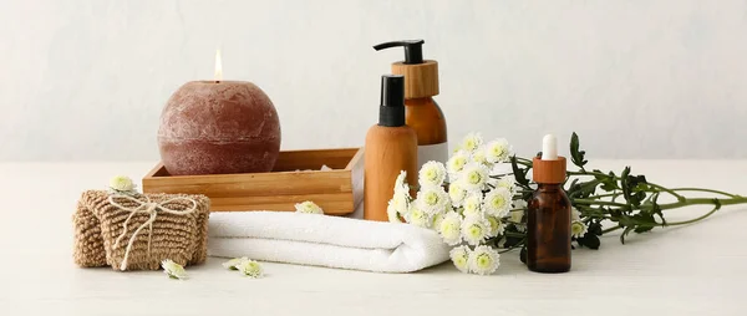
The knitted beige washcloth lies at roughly 1.29 meters from the camera.
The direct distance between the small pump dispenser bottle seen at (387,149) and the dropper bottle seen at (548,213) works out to 0.16 meters.
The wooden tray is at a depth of 1.43 meters.
